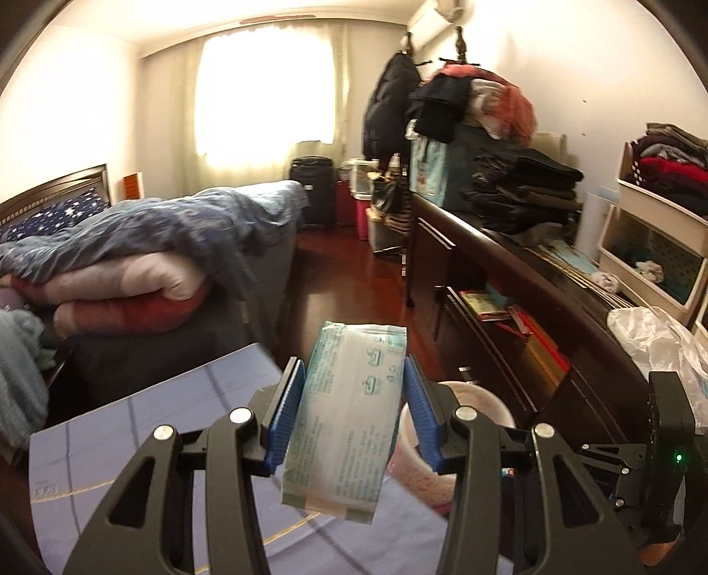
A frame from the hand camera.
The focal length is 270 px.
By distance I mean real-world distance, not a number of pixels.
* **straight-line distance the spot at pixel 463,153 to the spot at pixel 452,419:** 1.000m
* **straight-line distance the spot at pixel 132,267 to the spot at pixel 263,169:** 2.654m
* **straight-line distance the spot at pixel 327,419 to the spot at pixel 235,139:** 3.167m
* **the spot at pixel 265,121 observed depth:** 2.376m
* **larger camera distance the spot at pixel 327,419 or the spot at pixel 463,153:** The spot at pixel 463,153
